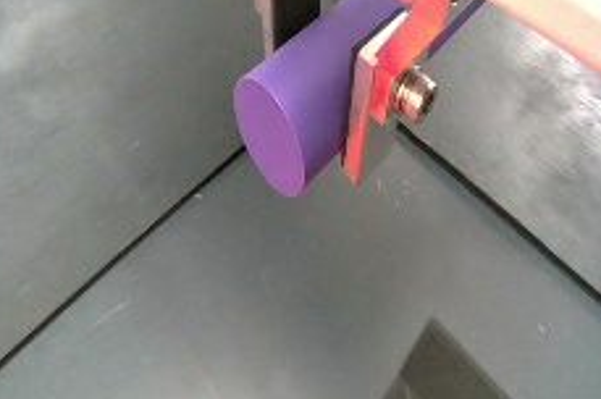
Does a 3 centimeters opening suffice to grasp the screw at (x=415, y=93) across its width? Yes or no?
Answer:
yes
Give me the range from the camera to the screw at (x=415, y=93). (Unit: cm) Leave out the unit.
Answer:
12.3
